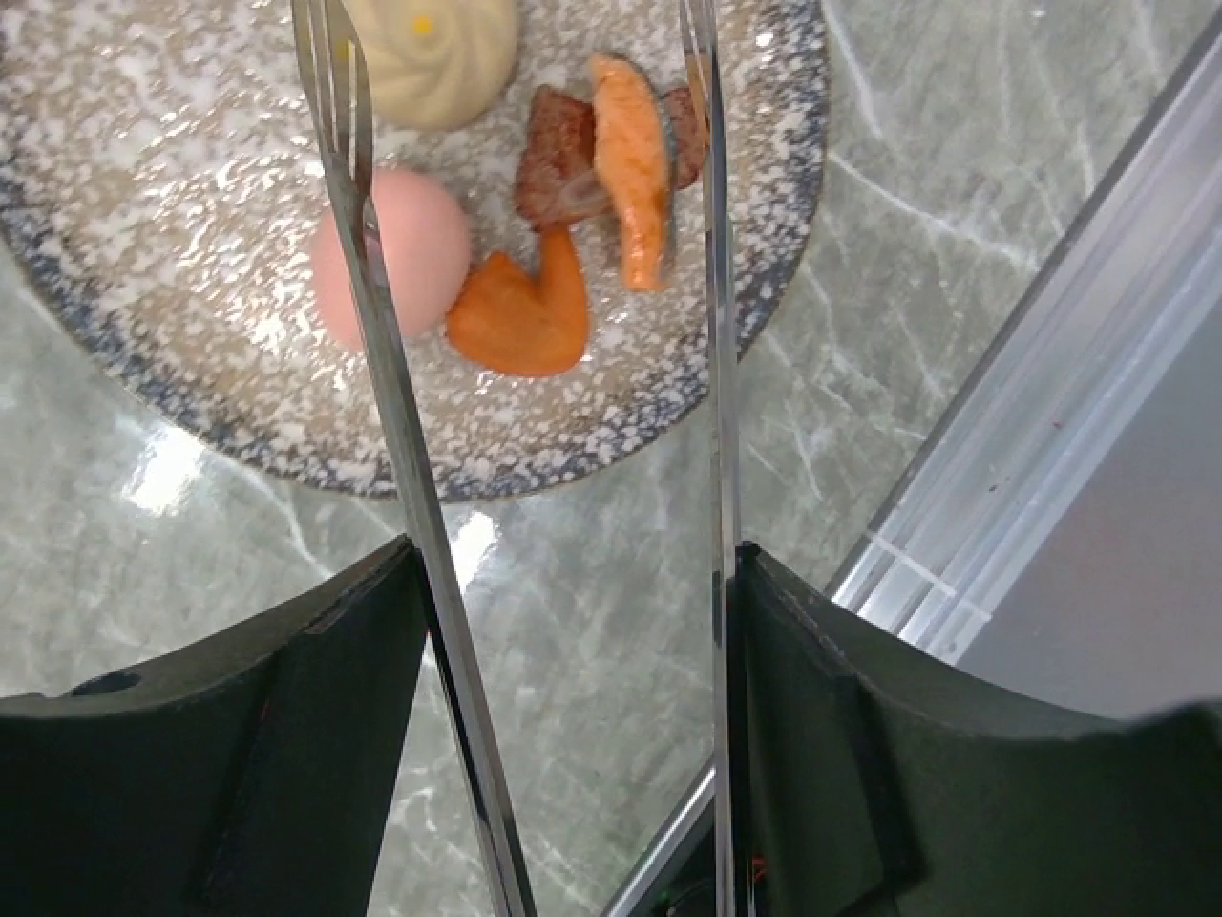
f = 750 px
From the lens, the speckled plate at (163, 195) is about 238 mm away.
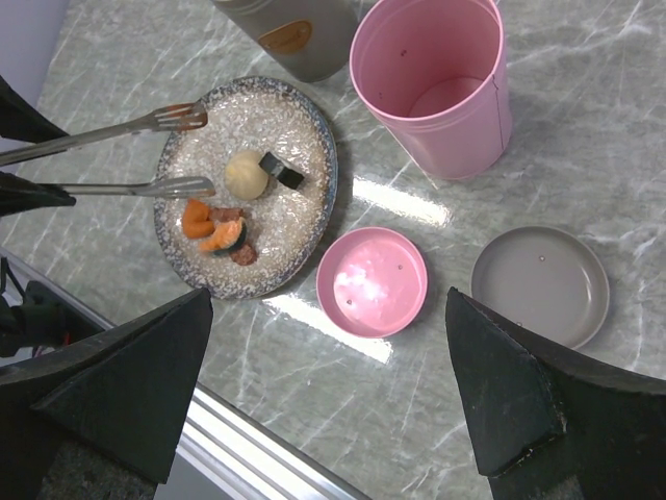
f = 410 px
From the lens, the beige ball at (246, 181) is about 463 mm away.
